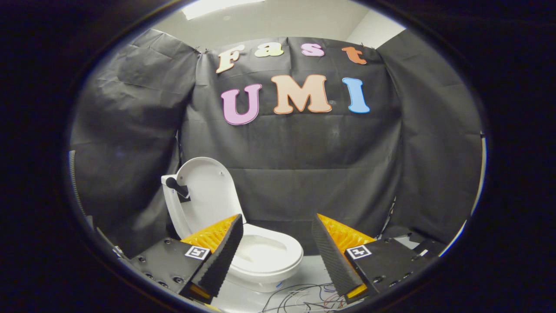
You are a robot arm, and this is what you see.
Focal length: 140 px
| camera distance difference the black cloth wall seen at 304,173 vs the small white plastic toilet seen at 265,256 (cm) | 39.4 |
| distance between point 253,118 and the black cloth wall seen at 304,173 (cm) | 47.8 |
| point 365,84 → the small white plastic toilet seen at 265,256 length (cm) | 118.7 |
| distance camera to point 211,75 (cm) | 81.5 |
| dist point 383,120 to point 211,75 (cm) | 129.4 |
